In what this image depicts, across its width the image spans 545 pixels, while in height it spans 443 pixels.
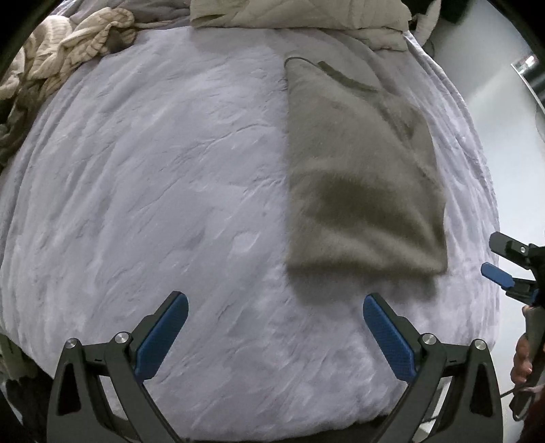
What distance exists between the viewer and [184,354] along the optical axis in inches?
6.49

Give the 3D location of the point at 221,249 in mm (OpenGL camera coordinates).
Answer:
(-49, -18, -195)

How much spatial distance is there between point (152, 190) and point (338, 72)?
0.310m

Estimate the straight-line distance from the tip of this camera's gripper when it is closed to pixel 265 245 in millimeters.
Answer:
74

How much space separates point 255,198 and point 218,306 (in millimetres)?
113

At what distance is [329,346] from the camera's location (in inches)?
7.31

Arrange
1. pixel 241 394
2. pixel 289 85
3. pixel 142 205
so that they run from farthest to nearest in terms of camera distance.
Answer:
pixel 289 85 → pixel 142 205 → pixel 241 394

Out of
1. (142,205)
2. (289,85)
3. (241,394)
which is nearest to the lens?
(241,394)

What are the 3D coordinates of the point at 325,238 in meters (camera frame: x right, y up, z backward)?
(0.045, -0.006, -0.179)

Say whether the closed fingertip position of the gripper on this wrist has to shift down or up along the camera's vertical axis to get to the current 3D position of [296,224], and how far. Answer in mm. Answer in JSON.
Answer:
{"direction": "up", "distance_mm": 40}

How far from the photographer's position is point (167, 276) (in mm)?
181

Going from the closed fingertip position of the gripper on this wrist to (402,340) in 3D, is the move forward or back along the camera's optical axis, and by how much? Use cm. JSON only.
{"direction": "back", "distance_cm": 6.6}

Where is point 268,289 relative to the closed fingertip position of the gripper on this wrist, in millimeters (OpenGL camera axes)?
(-4, -21, -62)

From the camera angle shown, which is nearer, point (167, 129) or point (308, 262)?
point (308, 262)

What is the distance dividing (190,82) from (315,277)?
312mm

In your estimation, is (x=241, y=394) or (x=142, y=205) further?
(x=142, y=205)

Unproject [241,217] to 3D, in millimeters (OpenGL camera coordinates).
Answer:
(-31, 13, -205)

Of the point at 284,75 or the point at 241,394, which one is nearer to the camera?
the point at 241,394

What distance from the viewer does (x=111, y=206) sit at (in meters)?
0.187

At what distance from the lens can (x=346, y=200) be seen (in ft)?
0.614

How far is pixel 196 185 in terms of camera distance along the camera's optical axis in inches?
8.10

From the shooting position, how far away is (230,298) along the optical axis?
18.5cm

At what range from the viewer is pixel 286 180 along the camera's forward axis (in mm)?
221

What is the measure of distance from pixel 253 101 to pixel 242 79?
5.1 cm

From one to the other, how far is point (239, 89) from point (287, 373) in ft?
1.145

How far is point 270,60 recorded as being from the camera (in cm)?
25.1

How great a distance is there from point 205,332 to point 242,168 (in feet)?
0.561
